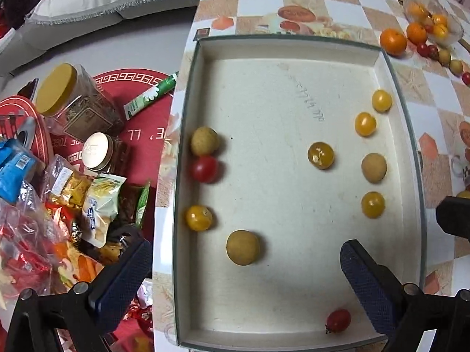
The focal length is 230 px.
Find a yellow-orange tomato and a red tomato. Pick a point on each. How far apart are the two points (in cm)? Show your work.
Yellow-orange tomato: pixel (366, 123), depth ≈ 18.8 cm
Red tomato: pixel (205, 168), depth ≈ 18.6 cm
Difference across the image ≈ 15.3 cm
Depth difference = 18.8 − 18.6 = 0.2 cm
Distance = √(difference across the image² + depth difference²) = √(15.3² + 0.2²) = 15.3 cm
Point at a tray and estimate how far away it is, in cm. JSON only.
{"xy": [274, 95], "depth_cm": 21.8}
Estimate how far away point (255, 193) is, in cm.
19.6
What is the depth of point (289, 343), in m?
0.148
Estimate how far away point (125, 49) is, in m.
0.986
